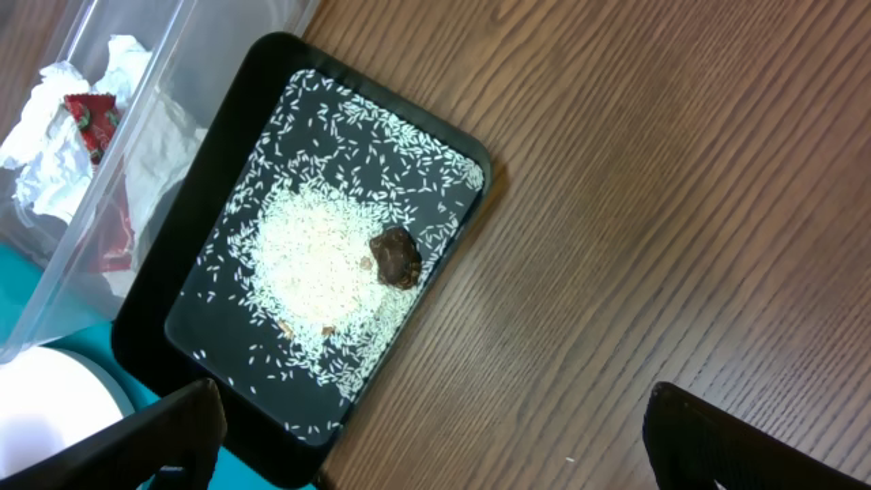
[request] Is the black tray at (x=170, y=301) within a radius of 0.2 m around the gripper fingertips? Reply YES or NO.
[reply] NO
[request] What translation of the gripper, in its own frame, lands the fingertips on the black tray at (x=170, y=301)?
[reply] left 0.212 m, down 0.119 m, forward 0.229 m
